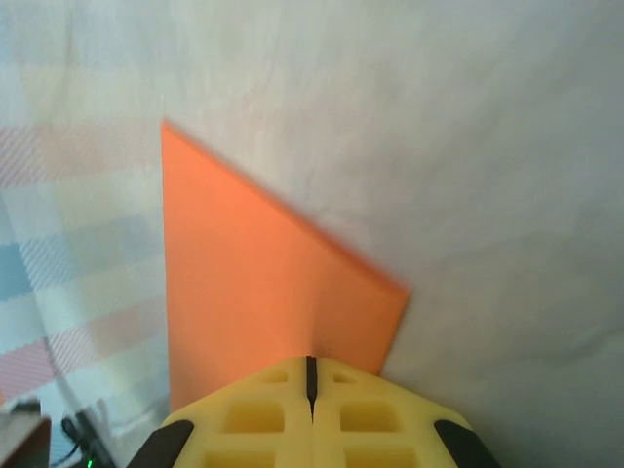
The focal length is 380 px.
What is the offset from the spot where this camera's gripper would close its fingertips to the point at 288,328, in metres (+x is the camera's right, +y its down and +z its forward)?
(-0.007, -0.011, 0.008)

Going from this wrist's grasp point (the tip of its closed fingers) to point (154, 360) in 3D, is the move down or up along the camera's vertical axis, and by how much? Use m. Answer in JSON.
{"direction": "down", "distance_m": 0.031}

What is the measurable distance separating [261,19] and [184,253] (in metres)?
0.083

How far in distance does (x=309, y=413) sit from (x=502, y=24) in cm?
6.4

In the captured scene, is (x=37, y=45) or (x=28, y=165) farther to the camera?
(x=28, y=165)

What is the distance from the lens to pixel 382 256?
0.236 feet

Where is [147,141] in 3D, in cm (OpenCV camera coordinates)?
(-5.6, -3.3, 13.3)

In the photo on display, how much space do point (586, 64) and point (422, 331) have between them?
0.153 feet

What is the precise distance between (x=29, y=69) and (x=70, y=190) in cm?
7.4

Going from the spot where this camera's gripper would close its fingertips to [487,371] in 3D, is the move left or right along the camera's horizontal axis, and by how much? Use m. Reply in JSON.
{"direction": "right", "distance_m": 0.028}

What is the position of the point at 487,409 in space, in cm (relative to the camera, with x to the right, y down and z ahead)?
(3.1, 2.9, 6.4)

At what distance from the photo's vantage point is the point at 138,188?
15.1 centimetres

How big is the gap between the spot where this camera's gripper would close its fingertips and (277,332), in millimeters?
18

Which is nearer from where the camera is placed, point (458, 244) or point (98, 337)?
point (458, 244)

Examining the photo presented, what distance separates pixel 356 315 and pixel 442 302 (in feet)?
0.069

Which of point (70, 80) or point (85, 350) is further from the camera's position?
point (85, 350)

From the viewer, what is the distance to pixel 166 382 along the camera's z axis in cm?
19.7

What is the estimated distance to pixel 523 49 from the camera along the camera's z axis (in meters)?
0.047

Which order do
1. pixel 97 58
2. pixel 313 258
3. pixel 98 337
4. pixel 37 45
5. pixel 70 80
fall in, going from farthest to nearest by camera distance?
pixel 98 337, pixel 37 45, pixel 70 80, pixel 97 58, pixel 313 258

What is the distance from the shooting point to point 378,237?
0.234 ft

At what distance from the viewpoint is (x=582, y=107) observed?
4.4cm

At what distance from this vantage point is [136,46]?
0.394 feet

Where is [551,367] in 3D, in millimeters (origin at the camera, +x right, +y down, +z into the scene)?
(35, 19, 55)

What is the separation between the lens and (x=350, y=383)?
7.6cm

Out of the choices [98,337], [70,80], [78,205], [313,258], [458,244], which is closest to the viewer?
[458,244]

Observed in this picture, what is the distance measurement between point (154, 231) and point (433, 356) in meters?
0.120

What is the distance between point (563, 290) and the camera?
5.1cm
